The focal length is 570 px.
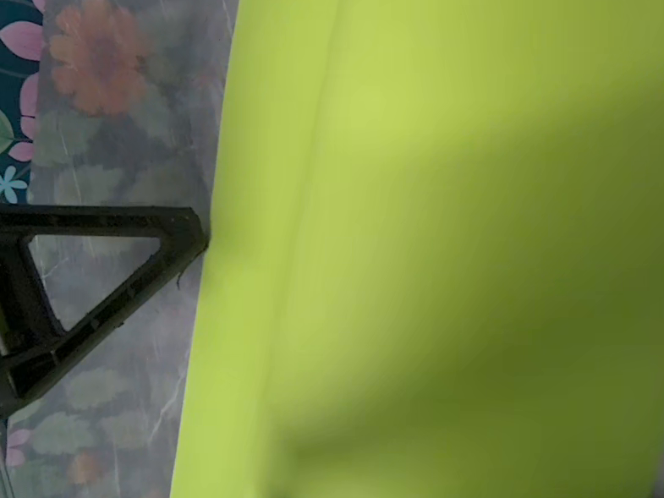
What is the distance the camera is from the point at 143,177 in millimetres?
264

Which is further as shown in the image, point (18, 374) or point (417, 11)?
point (18, 374)

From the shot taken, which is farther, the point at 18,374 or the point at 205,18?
the point at 205,18

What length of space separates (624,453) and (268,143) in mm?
127

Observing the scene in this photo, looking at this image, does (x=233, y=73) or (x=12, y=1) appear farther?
(x=12, y=1)

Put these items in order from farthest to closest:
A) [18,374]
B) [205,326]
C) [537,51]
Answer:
[205,326], [18,374], [537,51]

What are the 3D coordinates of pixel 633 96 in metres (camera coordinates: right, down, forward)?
(0.044, -0.021, 0.080)

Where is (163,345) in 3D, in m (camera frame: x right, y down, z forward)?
(-0.067, 0.037, 0.239)

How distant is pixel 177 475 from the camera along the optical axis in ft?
0.737

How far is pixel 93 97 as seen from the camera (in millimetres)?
322

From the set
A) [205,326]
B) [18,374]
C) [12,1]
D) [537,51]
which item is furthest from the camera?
[12,1]

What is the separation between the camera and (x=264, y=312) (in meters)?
0.176

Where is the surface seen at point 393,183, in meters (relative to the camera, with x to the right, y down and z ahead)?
(0.011, -0.010, 0.092)

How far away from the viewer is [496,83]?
84 mm

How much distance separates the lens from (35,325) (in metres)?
0.188

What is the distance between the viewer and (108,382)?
0.957 ft

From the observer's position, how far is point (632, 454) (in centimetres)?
8.7

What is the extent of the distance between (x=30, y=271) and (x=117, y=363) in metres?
0.099

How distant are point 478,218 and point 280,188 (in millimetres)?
93

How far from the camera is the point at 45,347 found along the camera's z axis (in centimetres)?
18.5

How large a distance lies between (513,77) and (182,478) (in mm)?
190

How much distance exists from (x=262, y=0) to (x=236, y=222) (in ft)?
0.221
